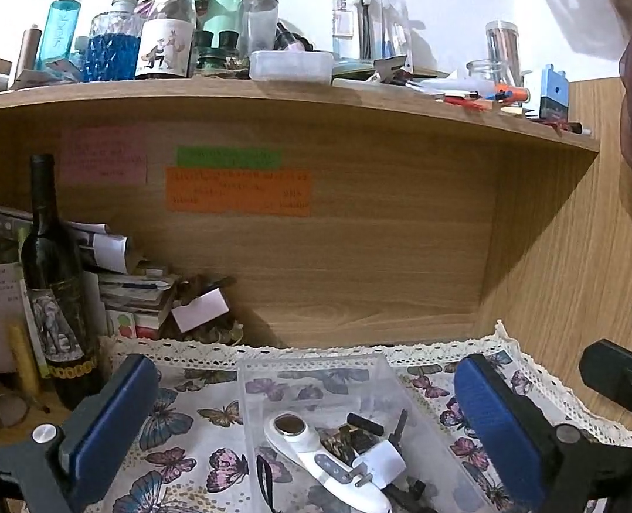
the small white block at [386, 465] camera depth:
26.8 centimetres.
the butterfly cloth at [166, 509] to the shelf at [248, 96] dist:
34.7 centimetres.
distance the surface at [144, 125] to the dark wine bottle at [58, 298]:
26.7 centimetres.
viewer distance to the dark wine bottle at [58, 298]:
29.6 centimetres.
